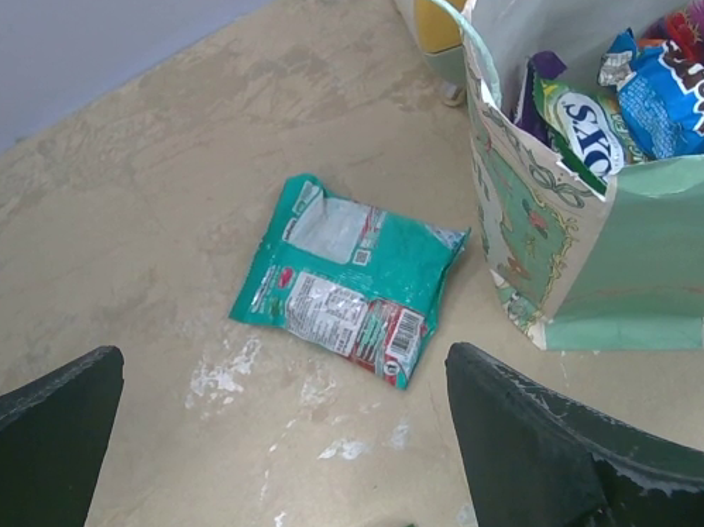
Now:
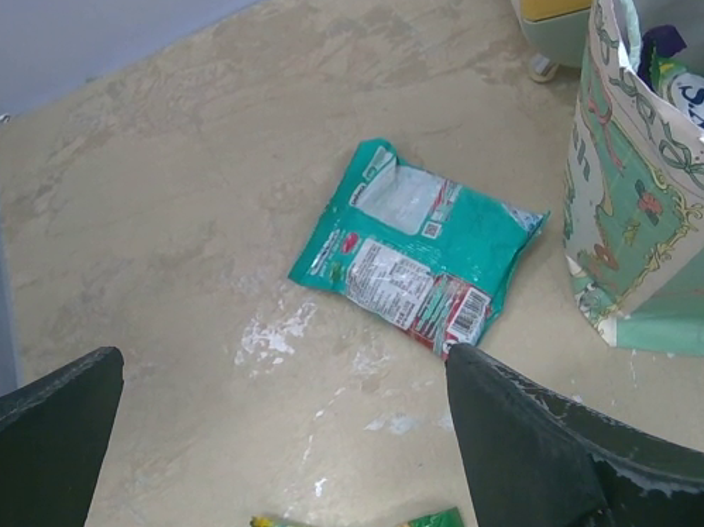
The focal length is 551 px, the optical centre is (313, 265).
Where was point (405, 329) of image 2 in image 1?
[346, 355]
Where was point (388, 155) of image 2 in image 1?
[315, 189]
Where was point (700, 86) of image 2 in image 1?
[582, 103]
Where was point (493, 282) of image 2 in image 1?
[424, 301]
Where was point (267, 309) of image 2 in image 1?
[213, 350]
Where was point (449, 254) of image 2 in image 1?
[380, 279]
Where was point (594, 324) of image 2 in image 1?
[524, 331]
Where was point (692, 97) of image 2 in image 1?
[575, 115]
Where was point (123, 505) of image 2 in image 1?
out of view
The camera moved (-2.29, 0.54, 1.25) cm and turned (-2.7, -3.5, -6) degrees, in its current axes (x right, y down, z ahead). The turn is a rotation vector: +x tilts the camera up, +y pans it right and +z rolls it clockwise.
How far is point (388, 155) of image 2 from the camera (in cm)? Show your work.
In image 1: (315, 189)
Lens distortion: small
With the camera's turn undone = (315, 189) rotated by (2.7, 3.5, 6) degrees = (358, 165)
Disparity in x = 358 − 388 = -30 px
Pixels from centre = 358 − 313 = 45 px
Depth = (focal length × move right − pixels from centre × move ahead) ÷ disparity = (551 × (-2.29) − 45 × 1.25) ÷ (-30) = (-1261.79 − 56.25) ÷ (-30) = -1318.04 ÷ (-30) = 43.9 cm
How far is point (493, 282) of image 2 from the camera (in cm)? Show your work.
In image 1: (424, 301)
Lens distortion: small
With the camera's turn undone = (424, 301) rotated by (2.7, 3.5, 6) degrees = (456, 289)
Disparity in x = 456 − 493 = -37 px
Pixels from centre = 456 − 313 = 143 px
Depth = (focal length × move right − pixels from centre × move ahead) ÷ disparity = (551 × (-2.29) − 143 × 1.25) ÷ (-37) = (-1261.79 − 178.75) ÷ (-37) = -1440.54 ÷ (-37) = 38.9 cm
